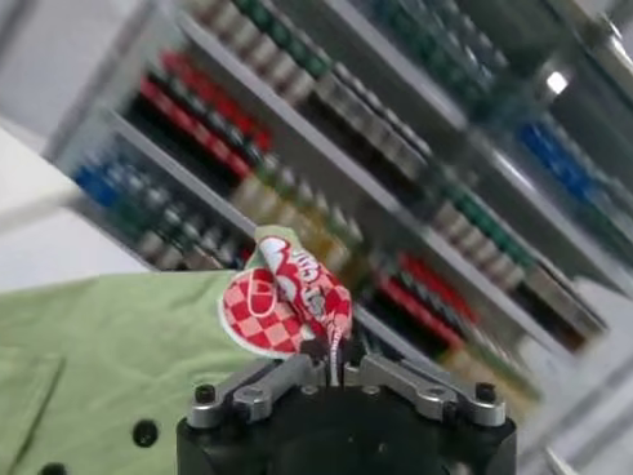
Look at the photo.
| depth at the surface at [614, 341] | 5.3ft. |
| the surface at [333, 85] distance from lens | 4.4ft. |
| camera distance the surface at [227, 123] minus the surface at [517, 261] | -0.7ft. |
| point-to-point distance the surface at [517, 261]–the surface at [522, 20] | 2.6ft. |
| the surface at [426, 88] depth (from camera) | 4.4ft. |
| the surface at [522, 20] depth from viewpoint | 4.4ft. |
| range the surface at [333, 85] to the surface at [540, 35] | 2.2ft. |
